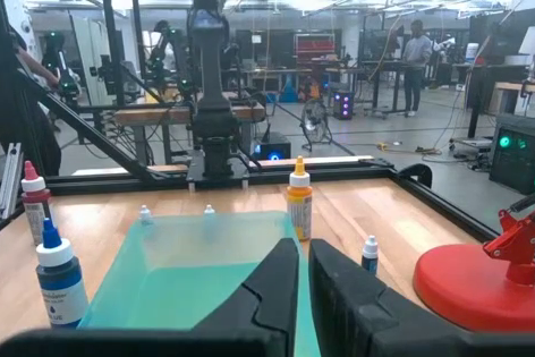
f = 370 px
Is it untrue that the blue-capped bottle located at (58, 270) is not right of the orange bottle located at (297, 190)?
No

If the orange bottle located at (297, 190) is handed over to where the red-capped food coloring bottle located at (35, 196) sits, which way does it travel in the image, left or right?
Left

